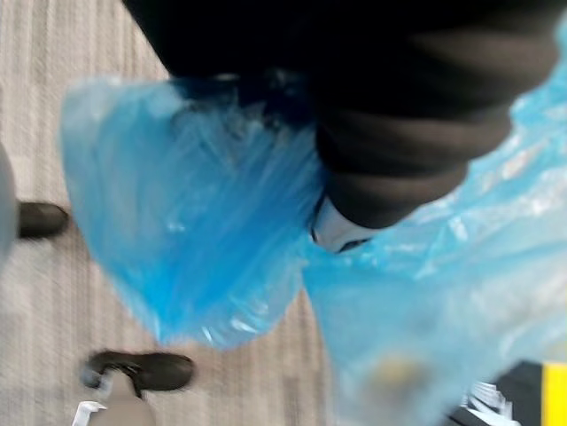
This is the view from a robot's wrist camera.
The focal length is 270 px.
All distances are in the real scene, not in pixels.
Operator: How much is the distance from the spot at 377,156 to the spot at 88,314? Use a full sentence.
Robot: The distance separating the spot at 377,156 and the spot at 88,314 is roughly 24.6 inches.
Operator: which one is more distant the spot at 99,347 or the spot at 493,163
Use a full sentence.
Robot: In this photo, of the spot at 99,347 and the spot at 493,163, the more distant one is the spot at 99,347.
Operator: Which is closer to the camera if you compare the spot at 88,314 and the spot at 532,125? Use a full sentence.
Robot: When the spot at 88,314 and the spot at 532,125 are compared by distance to the camera, the closer is the spot at 532,125.
